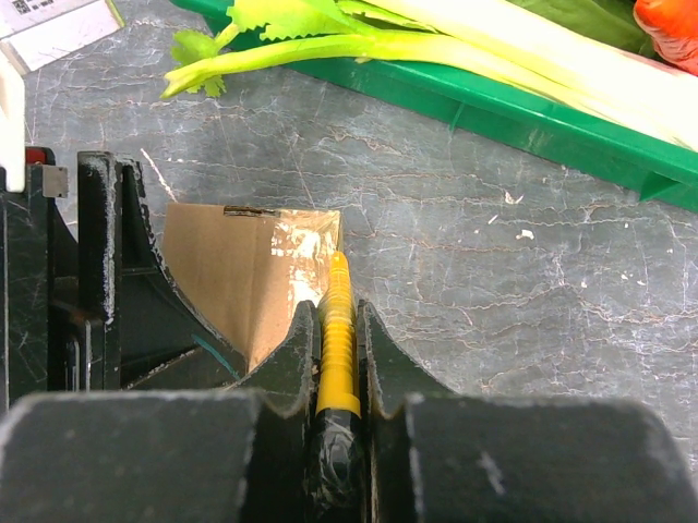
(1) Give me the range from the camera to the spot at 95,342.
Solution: About 124 mm
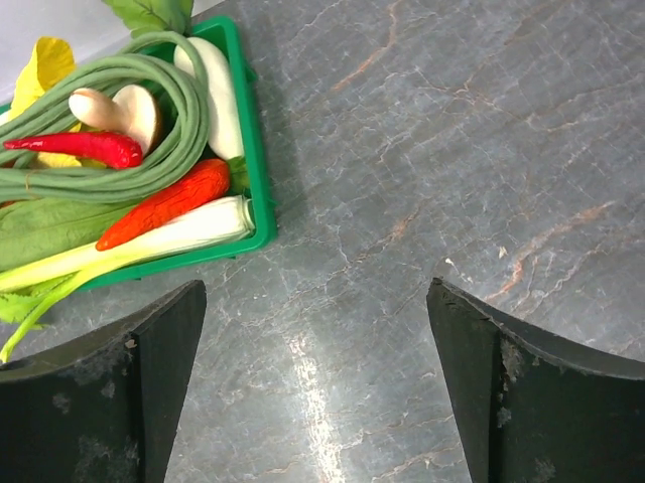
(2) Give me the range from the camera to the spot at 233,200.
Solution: About 388 mm
